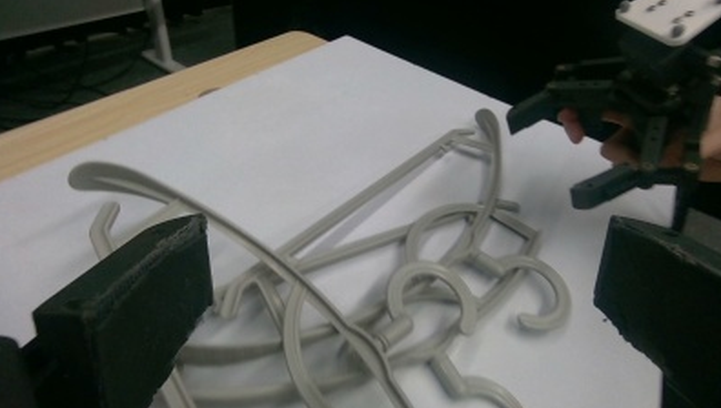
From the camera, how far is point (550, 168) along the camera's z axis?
455 mm

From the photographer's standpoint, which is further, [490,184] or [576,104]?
[490,184]

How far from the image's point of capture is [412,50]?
979 millimetres

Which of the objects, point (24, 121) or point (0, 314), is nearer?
point (0, 314)

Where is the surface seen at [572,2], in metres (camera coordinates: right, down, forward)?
(0.398, -0.377, 0.726)

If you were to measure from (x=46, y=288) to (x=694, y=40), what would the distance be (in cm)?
45.4

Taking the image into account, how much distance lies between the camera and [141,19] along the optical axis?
2.049 m

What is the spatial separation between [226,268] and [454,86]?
1.373 feet

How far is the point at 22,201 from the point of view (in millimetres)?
325

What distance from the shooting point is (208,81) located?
1.754ft

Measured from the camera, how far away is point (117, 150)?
0.384 metres

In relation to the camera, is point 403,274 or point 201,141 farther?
point 201,141

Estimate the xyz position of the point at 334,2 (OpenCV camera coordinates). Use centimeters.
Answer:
(-7.2, -55.6, 108.7)

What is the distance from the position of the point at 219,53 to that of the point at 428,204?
195.8 centimetres

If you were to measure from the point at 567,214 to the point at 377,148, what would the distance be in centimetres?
21.0

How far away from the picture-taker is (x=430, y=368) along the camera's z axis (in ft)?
0.877

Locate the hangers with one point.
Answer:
[410, 277]

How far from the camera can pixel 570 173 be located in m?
0.452
